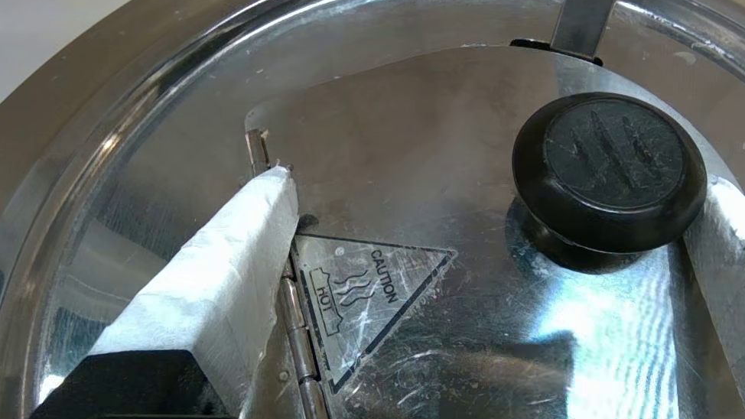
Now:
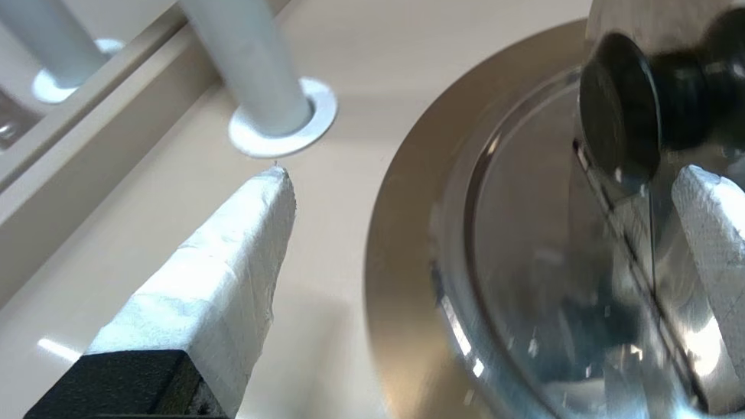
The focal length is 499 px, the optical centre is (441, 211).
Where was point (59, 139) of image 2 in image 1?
out of view
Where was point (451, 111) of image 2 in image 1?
[49, 90]
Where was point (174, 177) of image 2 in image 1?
out of view
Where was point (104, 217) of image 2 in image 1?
out of view
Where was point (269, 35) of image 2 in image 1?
out of view
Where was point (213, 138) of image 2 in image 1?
out of view
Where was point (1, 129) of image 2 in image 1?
out of view
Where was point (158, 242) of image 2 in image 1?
out of view
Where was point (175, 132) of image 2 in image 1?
out of view
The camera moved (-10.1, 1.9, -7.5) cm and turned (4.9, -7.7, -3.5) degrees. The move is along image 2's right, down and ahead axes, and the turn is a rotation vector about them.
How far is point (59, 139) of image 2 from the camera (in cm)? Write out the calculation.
In image 1: out of view, so can't triangulate
Estimated depth ≈ 24.6 cm
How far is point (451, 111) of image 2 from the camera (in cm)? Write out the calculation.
In image 1: (49, 90)
Lens distortion: small
Without the rotation = (49, 90) rotated by (-4.9, 7.7, 3.5) degrees = (159, 124)
Shift in x = 159 - 451 = -292 px
Pixels from centre = 159 - 441 = -282 px
Depth = (focal length * move right - pixels from centre * move ahead) / shift = (499 * (-10.1) - (-282) * (-7.5)) / (-292) = (-5039.9 - 2115) / (-292) = -7154.9 / (-292) = 24.5 cm
